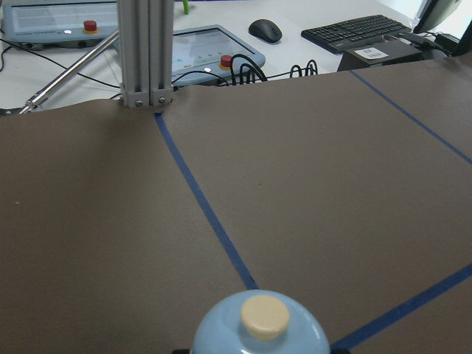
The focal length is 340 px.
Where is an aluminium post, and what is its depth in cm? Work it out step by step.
Location: (145, 52)
Edges: (120, 53), (171, 53)
Size in the image = 171 − 120 = 51 px
Real size ≈ 5.7 cm
Distance from the camera = focal length × real size / size in the image = 340 × 5.7 / 51 = 38.0 cm
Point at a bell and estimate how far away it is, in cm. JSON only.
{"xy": [259, 332], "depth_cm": 14.2}
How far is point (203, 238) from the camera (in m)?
0.273
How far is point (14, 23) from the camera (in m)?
0.721
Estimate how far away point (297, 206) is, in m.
0.319
